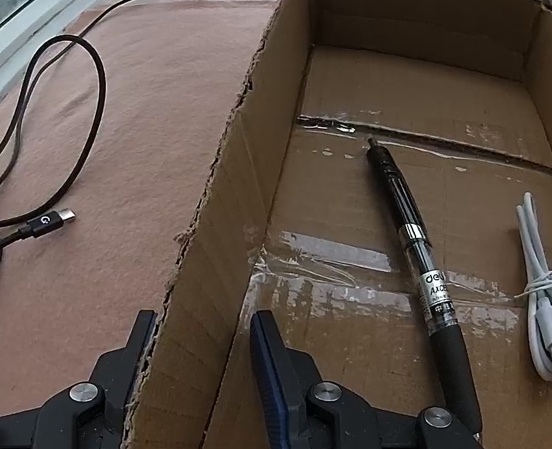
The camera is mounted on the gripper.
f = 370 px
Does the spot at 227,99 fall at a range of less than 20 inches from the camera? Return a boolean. True
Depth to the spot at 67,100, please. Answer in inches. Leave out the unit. 8.7
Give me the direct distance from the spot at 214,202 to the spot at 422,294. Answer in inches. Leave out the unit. 3.2
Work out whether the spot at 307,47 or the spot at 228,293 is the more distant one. spot at 307,47
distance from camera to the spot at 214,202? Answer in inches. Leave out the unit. 3.8
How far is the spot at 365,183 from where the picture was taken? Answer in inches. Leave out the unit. 6.5
